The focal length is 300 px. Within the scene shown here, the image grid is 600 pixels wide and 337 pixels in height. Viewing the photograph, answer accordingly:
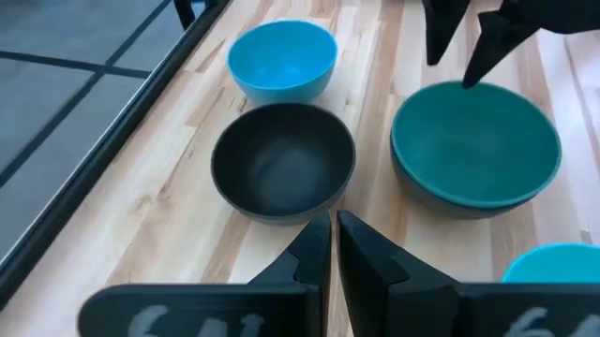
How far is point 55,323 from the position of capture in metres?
0.309

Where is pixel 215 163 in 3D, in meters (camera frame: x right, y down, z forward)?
(-0.092, -0.009, 0.318)

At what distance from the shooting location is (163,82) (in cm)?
50.1

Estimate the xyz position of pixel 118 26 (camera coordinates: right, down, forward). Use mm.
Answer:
(-1346, -1064, 2196)

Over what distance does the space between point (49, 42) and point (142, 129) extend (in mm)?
2458

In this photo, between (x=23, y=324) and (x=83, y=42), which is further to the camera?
(x=83, y=42)

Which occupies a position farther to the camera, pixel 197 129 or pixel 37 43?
pixel 37 43

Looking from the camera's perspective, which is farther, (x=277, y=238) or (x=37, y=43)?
(x=37, y=43)

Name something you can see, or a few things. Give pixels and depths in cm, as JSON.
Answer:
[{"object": "lone black bowl", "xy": [282, 164], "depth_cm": 38.0}]

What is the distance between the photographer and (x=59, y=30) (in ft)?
7.283

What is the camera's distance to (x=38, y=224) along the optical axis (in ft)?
1.176

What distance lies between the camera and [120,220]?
37.1 cm

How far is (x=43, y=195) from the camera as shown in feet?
4.624

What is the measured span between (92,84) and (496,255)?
7.303 feet

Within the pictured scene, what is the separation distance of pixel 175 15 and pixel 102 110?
978 millimetres

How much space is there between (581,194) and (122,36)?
2.582 meters

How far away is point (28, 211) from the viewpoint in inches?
53.76

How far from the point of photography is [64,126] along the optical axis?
1652 mm
